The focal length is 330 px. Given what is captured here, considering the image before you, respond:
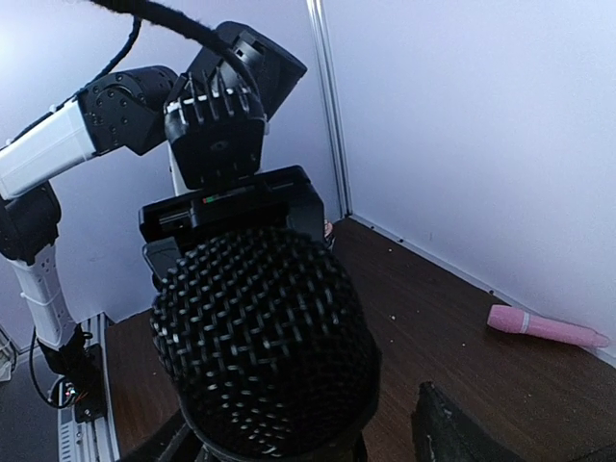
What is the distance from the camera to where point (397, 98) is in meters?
0.63

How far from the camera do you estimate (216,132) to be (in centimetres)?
11.0

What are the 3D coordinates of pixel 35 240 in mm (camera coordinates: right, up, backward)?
(-348, -14, -306)

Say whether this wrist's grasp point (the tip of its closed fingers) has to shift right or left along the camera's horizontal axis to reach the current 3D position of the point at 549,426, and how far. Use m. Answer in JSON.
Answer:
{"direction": "right", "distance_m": 0.326}

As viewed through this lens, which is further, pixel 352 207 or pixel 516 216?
pixel 352 207

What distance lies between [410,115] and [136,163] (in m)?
0.59

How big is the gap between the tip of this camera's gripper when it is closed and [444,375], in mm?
433

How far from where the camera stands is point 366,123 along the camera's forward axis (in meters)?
0.75

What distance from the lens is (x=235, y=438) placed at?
0.207 ft

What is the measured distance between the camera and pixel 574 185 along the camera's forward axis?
1.237 feet

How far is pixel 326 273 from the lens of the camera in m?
0.07

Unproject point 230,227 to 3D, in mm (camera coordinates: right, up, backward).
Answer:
(-42, 1, -164)

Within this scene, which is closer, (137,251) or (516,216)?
(516,216)

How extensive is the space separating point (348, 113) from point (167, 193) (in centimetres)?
47.9

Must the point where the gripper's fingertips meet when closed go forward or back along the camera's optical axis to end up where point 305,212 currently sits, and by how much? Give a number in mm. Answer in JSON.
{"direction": "forward", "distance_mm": 77}

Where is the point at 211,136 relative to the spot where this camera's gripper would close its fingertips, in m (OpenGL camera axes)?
(-0.038, 0.088, -0.019)

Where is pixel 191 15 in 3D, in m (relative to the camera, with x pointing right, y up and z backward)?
(-0.257, 0.450, -0.556)

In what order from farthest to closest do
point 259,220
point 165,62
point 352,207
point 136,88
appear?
1. point 352,207
2. point 165,62
3. point 136,88
4. point 259,220

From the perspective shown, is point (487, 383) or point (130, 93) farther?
point (487, 383)

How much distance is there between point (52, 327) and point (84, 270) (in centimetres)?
28.4

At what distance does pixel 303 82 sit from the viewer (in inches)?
30.13

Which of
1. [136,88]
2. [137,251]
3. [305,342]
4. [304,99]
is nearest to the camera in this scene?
[305,342]

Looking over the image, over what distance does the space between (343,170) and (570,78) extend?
25.14 inches

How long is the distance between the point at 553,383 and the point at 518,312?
0.447 ft

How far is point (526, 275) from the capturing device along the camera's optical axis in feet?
1.66

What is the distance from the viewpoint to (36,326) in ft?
1.23

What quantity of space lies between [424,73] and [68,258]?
0.85m
